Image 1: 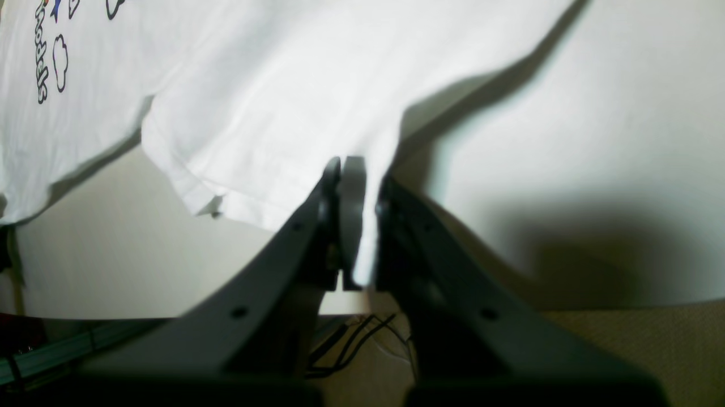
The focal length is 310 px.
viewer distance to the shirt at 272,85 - 13.2 cm
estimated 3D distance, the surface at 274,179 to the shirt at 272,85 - 4.0 cm
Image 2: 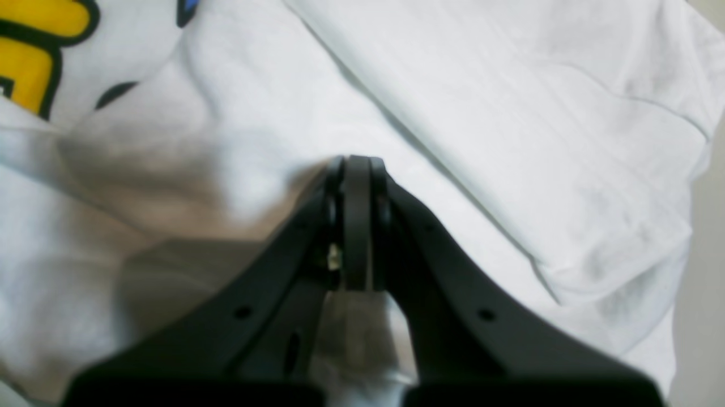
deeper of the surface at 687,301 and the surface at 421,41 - The surface at 687,301
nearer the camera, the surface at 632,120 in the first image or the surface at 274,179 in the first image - The surface at 632,120 in the first image
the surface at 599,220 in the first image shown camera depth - 8.7 cm
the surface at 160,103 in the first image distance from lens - 16.6 cm
